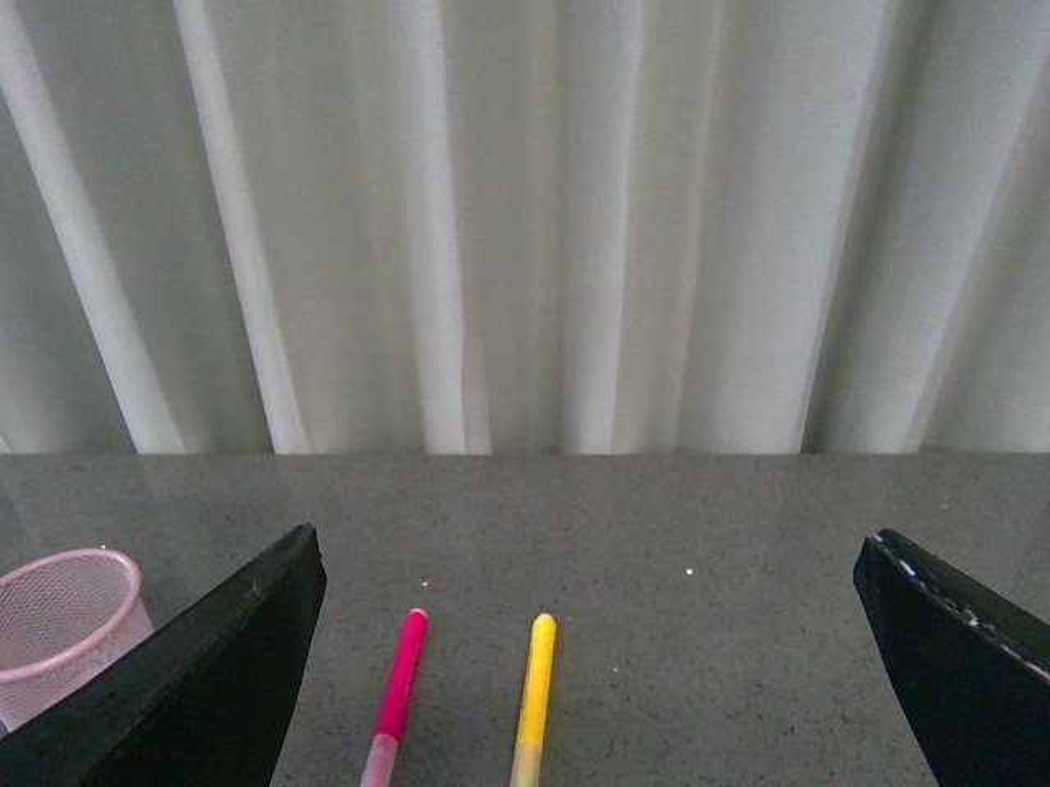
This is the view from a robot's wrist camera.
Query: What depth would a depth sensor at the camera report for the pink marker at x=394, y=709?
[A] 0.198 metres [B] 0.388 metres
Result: B
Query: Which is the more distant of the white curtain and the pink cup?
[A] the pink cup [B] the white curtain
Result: B
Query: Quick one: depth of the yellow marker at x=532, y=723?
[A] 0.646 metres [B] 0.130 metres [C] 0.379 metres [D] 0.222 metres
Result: C
